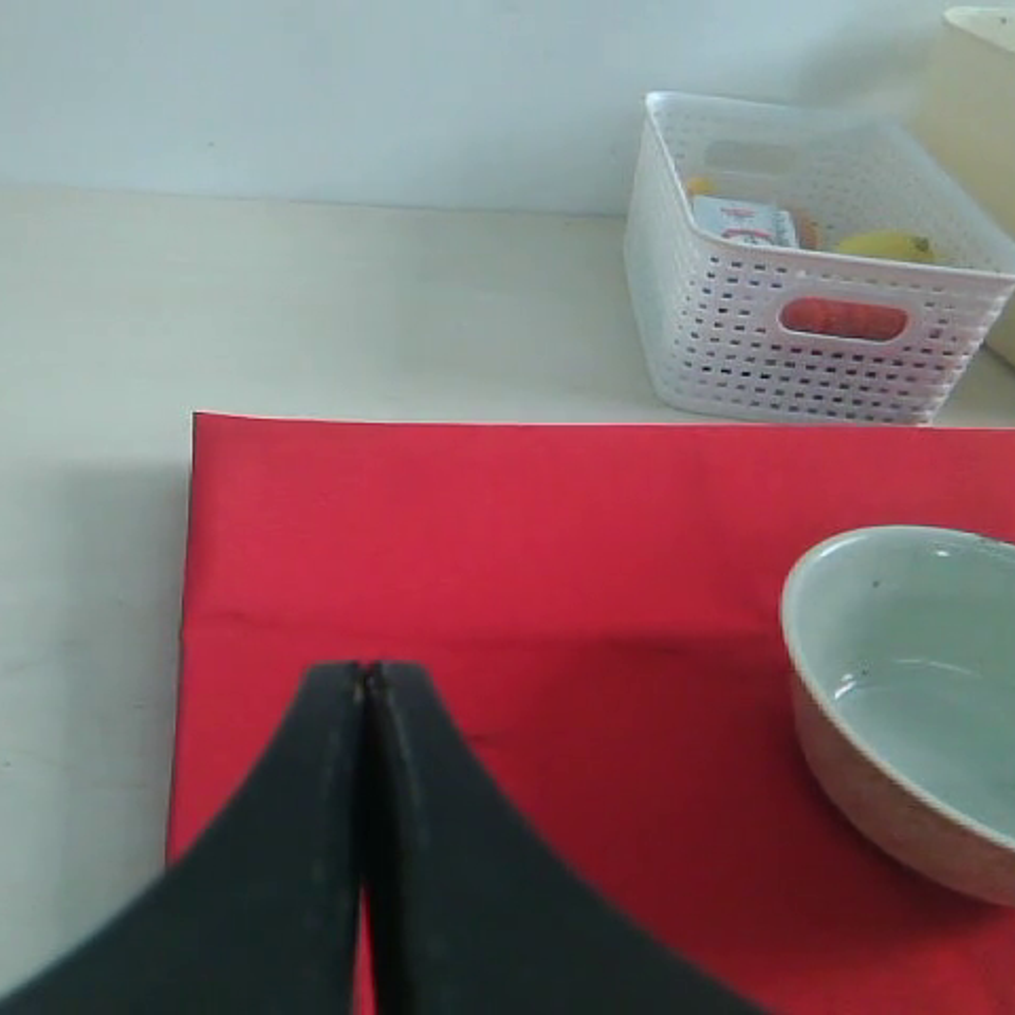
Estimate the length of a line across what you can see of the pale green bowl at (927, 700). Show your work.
Actual size ≈ 10.7 cm
Edges: (911, 527), (911, 868)
Size in pixels = 868 - 527 = 341 px
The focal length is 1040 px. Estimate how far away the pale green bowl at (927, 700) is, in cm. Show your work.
Depth = focal length × actual size / size in pixels = 1040 × 10.7 / 341 = 32.6 cm
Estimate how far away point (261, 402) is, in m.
0.476
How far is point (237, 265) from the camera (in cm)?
58.6
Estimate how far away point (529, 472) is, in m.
0.412
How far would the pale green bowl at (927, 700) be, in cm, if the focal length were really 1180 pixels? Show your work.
Depth = focal length × actual size / size in pixels = 1180 × 10.7 / 341 = 37.0 cm
